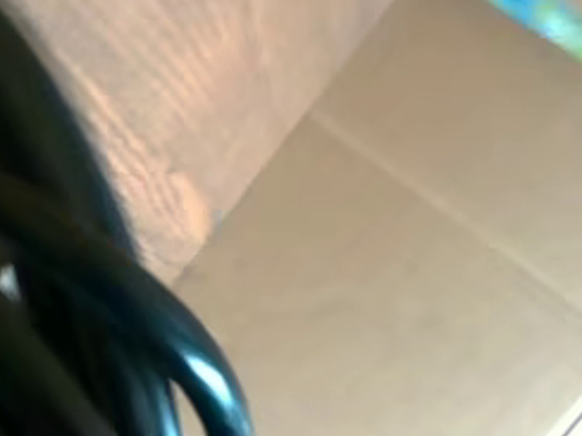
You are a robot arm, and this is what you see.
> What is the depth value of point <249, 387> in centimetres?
86.6 centimeters
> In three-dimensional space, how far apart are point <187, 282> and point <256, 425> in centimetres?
18.3 centimeters
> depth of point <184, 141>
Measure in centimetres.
62.8 centimeters
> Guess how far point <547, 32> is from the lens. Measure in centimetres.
91.1 centimeters
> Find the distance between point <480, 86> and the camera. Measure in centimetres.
90.8 centimeters
